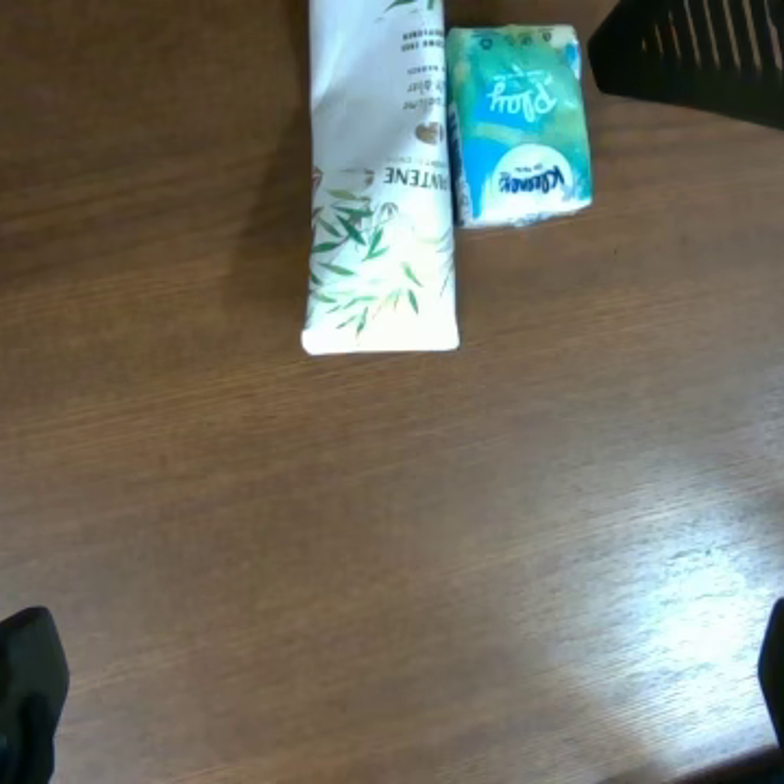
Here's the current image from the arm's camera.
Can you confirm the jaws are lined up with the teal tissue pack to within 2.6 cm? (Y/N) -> N
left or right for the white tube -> left
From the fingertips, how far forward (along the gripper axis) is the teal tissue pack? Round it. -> around 23 cm
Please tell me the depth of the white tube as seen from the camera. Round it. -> around 26 cm
